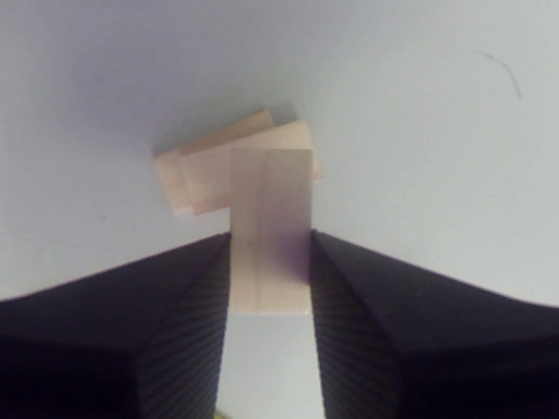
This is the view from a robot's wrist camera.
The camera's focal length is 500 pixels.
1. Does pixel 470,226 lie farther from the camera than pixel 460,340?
Yes
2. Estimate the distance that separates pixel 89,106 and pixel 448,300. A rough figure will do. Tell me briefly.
Roughly 0.13 m in a straight line.
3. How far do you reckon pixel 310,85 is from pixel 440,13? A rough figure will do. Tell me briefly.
Somewhere around 0.05 m.
